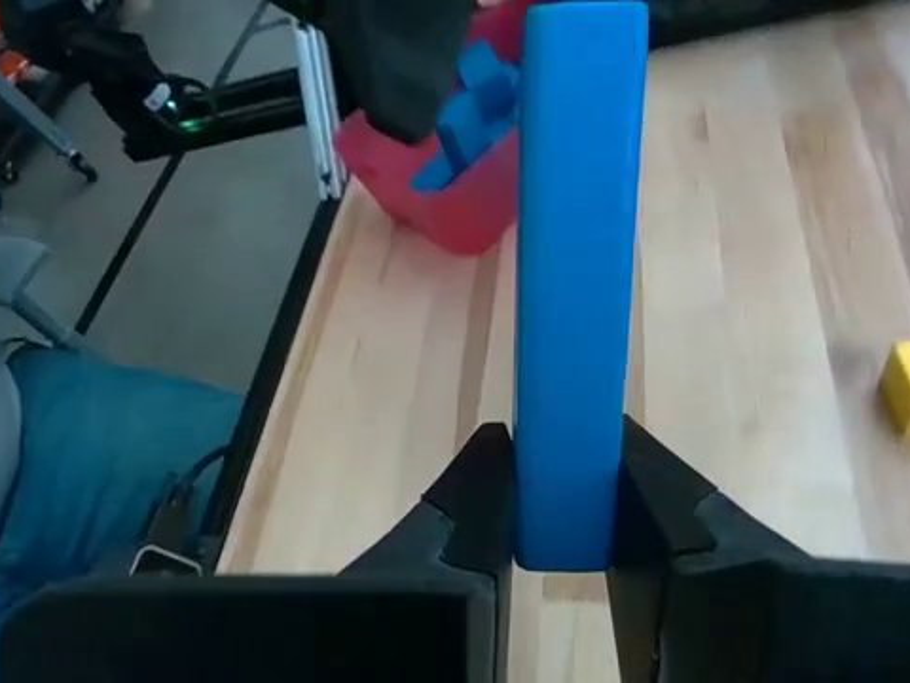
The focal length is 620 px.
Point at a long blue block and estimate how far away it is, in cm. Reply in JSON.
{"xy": [586, 36], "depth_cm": 7.5}
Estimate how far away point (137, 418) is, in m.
0.662
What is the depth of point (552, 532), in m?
0.087
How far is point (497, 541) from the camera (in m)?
0.066
